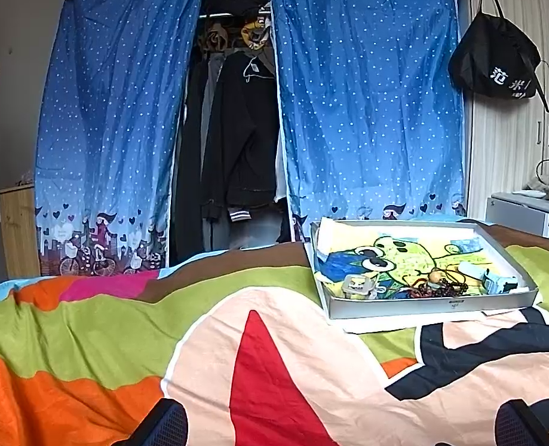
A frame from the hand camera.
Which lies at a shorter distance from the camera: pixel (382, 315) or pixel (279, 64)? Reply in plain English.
The closer one is pixel (382, 315).
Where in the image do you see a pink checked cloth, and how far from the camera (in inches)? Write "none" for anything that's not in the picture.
none
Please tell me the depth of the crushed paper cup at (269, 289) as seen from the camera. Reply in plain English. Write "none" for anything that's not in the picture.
none
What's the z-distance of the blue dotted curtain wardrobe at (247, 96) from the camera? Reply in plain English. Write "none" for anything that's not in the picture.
49.5 inches or so.
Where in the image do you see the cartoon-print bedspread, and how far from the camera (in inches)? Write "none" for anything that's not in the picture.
(336, 431), 12.9 inches
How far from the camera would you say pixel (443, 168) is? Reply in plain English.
46.9 inches.
